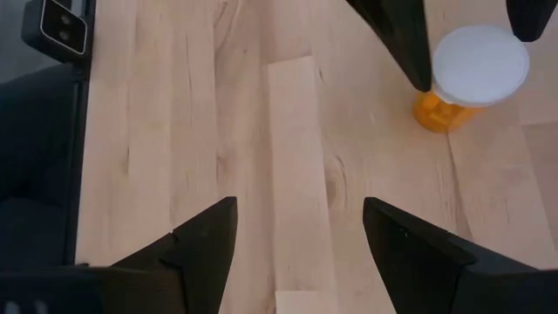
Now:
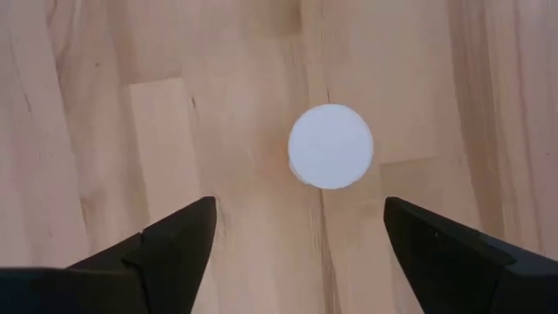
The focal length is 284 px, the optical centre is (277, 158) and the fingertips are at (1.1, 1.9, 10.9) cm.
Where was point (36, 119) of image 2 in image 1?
[193, 94]
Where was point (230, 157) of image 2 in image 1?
[352, 115]
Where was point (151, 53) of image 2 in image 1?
[287, 39]
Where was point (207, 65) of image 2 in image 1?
[335, 43]
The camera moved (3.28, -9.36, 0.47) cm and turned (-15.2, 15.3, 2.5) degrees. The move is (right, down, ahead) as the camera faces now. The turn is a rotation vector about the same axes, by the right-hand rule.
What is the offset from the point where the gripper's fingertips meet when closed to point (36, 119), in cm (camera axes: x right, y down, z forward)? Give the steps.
Same point in image 1: (193, 94)
Lens distortion: small
Corrected for the turn = (193, 94) rotated by (15.2, -15.3, -2.5) degrees = (79, -2)
Parallax in y = -2 - 119 = -121 px
Pixels from centre = -2 - 158 = -160 px
Depth = (focal length * move down - pixels from centre * move ahead) / parallax = (284 * (-9.36) - (-160) * 0.47) / (-121) = (-2658.24 - (-75.2)) / (-121) = -2583.04 / (-121) = 21.3 cm
Right of the camera ≈ -18.4 cm
Down from the camera ≈ -2.9 cm
Offset = (right, down, depth) - fingertips = (-18.4, -2.9, 21.3) - (1.1, 1.9, 10.9) = (-19.5, -4.8, 10.4) cm
Would the fingertips close on that exact spot? no
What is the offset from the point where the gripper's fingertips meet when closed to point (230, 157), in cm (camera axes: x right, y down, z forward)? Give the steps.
Same point in image 1: (352, 115)
Lens distortion: small
Corrected for the turn = (352, 115) rotated by (15.2, -15.3, -2.5) degrees = (273, 33)
Parallax in y = 33 - 157 = -124 px
Pixels from centre = 33 - 158 = -125 px
Depth = (focal length * move down - pixels from centre * move ahead) / parallax = (284 * (-9.36) - (-125) * 0.47) / (-124) = (-2658.24 - (-58.75)) / (-124) = -2599.49 / (-124) = 21.0 cm
Right of the camera = (x - centre x) * depth / focal length = (230 - 277) * 21.0 / 284 = -3.5 cm
Down from the camera = (y - centre y) * depth / focal length = (157 - 158) * 21.0 / 284 = -0.1 cm
Offset = (right, down, depth) - fingertips = (-3.5, -0.1, 21.0) - (1.1, 1.9, 10.9) = (-4.6, -2.0, 10.1) cm
Would the fingertips close on that exact spot? no
